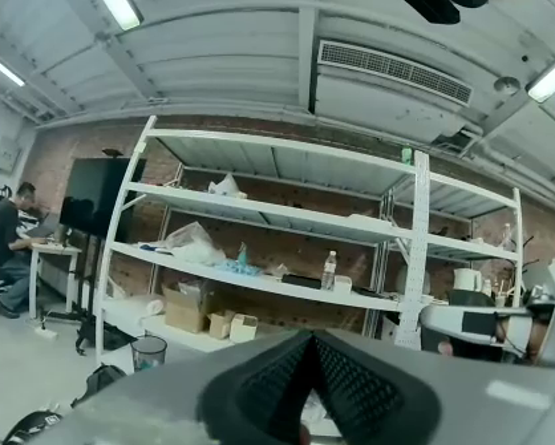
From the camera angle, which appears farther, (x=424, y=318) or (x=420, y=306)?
(x=420, y=306)

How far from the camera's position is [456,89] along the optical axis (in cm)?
99.7

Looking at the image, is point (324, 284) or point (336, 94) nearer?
point (324, 284)

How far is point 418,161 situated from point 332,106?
937 millimetres

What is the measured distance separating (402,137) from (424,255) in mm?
1285

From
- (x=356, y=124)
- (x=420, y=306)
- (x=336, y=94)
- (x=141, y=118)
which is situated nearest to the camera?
(x=420, y=306)

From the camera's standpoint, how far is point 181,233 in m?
1.236

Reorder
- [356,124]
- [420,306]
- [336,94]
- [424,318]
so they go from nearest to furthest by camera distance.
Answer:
[424,318] < [420,306] < [336,94] < [356,124]

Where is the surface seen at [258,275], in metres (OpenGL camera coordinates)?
(-0.117, -0.314, -1.169)

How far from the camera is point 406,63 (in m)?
1.034

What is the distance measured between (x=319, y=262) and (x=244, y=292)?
0.686m

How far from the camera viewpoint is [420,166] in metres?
1.033

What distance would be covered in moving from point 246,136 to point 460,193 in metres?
1.520

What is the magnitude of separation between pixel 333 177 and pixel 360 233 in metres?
0.519

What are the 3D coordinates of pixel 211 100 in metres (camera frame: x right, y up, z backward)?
(-0.714, 1.277, -1.919)

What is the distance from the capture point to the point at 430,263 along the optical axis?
1.459m

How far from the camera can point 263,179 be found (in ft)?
5.886

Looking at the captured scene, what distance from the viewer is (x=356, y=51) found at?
1.099 metres

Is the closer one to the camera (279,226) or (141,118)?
(279,226)

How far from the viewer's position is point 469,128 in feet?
4.069

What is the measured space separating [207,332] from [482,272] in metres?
2.459

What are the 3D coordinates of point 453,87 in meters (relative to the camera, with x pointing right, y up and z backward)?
(1.274, 1.048, -0.996)

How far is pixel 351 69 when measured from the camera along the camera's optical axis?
1.239 meters
